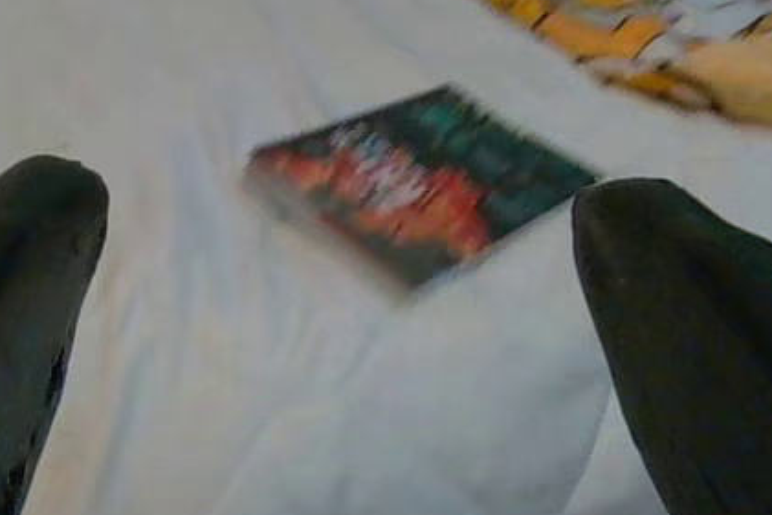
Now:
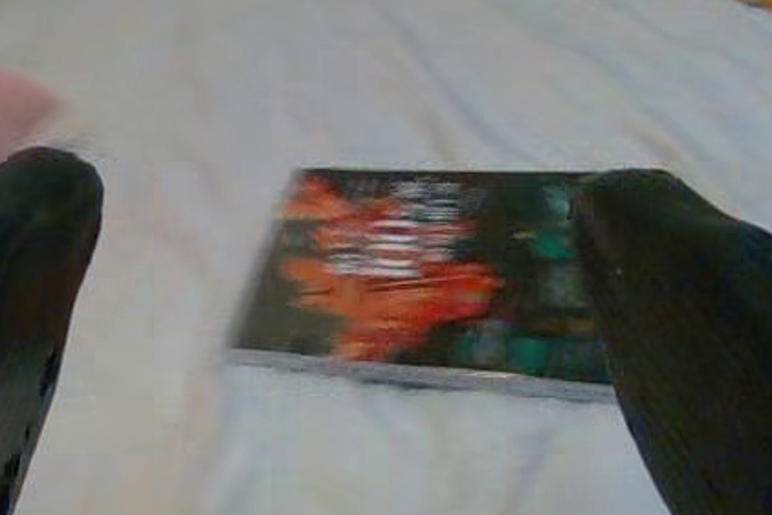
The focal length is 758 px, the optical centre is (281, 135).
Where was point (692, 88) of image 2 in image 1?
[489, 96]
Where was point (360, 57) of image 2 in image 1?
[220, 26]
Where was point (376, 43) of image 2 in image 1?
[234, 16]
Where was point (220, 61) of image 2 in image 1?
[85, 7]
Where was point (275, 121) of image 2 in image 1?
[143, 71]
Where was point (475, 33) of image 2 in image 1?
[321, 23]
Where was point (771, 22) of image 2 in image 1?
[549, 54]
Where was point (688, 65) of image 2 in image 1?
[488, 77]
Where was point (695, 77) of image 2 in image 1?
[493, 88]
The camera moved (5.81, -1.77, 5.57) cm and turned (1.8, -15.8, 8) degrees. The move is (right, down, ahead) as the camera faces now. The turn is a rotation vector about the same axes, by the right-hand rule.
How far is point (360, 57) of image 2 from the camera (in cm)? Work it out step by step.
In image 1: (220, 26)
Lens distortion: small
Without the rotation = (220, 26) rotated by (-1.8, 15.8, -8) degrees = (417, 44)
Parallax in x = 417 - 360 = 57 px
Pixels from centre = 417 - 281 = 136 px
Depth = (focal length * move right - pixels from centre * move ahead) / parallax = (758 * 5.81 - 136 * 5.57) / 57 = (4403.98 - 757.52) / 57 = 3646.46 / 57 = 64.0 cm
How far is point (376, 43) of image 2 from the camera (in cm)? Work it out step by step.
In image 1: (234, 16)
Lens distortion: small
Without the rotation = (234, 16) rotated by (-1.8, 15.8, -8) degrees = (430, 31)
Parallax in x = 430 - 376 = 54 px
Pixels from centre = 430 - 281 = 149 px
Depth = (focal length * move right - pixels from centre * move ahead) / parallax = (758 * 5.81 - 149 * 5.57) / 54 = (4403.98 - 829.93) / 54 = 3574.05 / 54 = 66.2 cm
